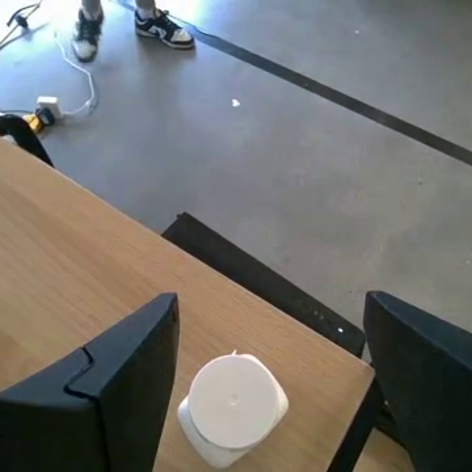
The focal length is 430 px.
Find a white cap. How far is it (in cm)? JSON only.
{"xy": [234, 393], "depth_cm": 18.3}
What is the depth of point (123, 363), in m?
0.067
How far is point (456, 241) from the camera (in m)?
1.427
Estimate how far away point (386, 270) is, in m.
1.362
